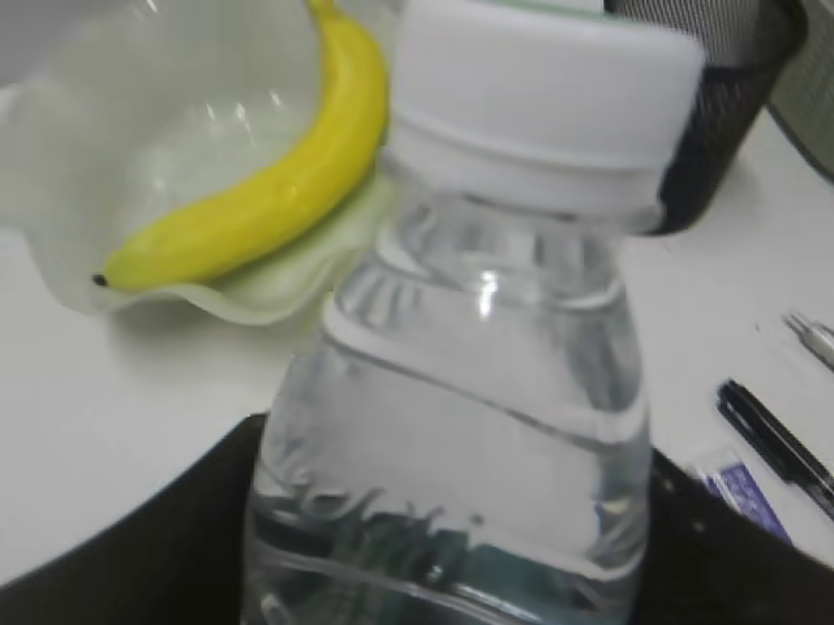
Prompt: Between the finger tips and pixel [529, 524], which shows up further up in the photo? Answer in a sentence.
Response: The finger tips are further up in the photo.

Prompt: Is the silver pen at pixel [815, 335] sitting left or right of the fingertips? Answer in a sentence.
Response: Measured against the claw, the silver pen at pixel [815, 335] lies right.

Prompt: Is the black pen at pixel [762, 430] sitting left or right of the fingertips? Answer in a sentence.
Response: Measured against the claw, the black pen at pixel [762, 430] lies right.

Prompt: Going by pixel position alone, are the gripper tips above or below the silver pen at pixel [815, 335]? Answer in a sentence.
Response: The gripper tips appear below the silver pen at pixel [815, 335] in the 2D image.

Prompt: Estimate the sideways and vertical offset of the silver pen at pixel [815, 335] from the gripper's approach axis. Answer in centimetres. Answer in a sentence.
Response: The in-plane displacement from the gripper axis to the silver pen at pixel [815, 335] amounts to 17.4 centimetres to the right and 4.9 centimetres down.

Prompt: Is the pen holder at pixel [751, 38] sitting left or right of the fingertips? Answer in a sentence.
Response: Measured against the claw, the pen holder at pixel [751, 38] lies right.

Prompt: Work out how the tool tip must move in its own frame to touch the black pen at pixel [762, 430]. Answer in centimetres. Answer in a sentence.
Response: In the gripper's frame, the offset from the fingertips to the black pen at pixel [762, 430] is 13.7 centimetres to the right, 7.5 centimetres down and 12.4 centimetres forward.

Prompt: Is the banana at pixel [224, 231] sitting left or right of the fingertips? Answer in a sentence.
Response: Measured against the claw, the banana at pixel [224, 231] lies left.

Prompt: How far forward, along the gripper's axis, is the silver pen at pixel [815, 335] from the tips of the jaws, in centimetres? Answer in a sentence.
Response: Along the tool axis, the silver pen at pixel [815, 335] sits beyond the tool tip by 16.1 centimetres.

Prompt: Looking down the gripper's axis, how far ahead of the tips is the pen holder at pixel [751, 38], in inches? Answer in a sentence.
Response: The fingertips would draw even with the pen holder at pixel [751, 38] after a forward move of 7.7 inches.

